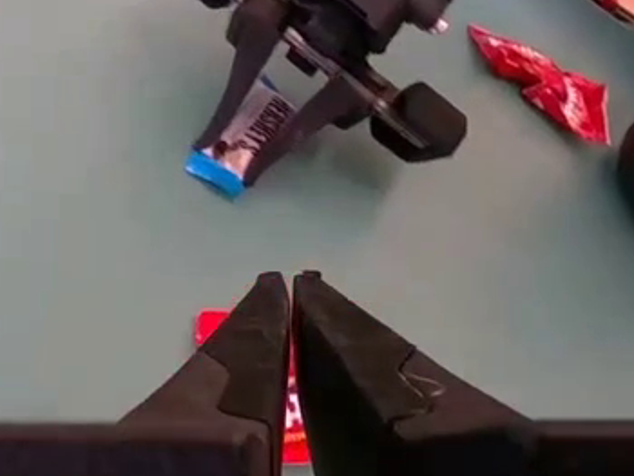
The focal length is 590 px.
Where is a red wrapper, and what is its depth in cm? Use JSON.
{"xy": [560, 91], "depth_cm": 46.2}
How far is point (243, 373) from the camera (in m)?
0.07
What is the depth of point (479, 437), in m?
0.04
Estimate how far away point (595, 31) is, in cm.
56.3
